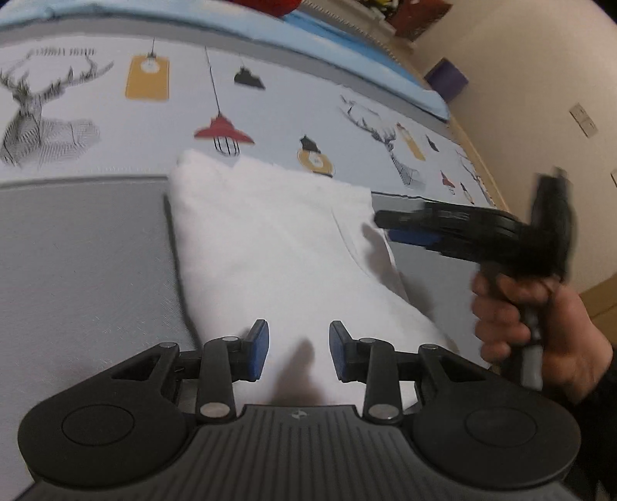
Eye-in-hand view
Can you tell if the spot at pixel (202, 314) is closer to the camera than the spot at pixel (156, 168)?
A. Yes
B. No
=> A
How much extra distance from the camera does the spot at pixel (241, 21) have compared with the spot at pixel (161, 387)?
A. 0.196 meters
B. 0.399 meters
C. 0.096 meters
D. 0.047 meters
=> B
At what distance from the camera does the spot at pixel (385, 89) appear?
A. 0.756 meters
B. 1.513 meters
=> A
